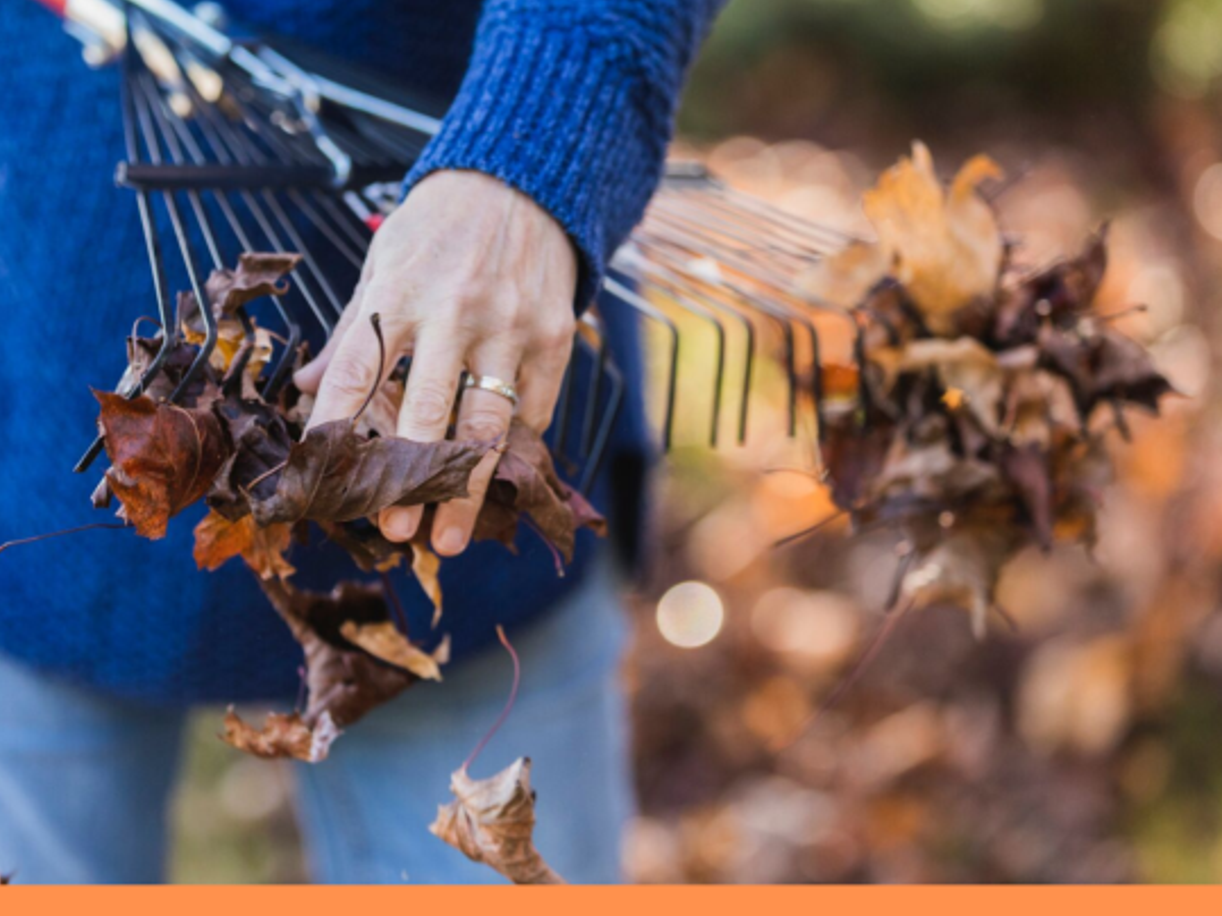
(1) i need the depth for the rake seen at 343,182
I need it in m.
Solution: 0.769 metres
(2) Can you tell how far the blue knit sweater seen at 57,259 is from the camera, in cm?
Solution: 80.4 centimetres
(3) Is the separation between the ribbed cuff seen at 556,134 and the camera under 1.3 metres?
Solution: Yes
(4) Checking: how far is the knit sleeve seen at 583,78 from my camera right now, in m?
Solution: 0.715 metres
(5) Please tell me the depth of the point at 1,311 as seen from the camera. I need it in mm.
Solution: 824 millimetres
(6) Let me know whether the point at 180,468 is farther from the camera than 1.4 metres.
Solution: No
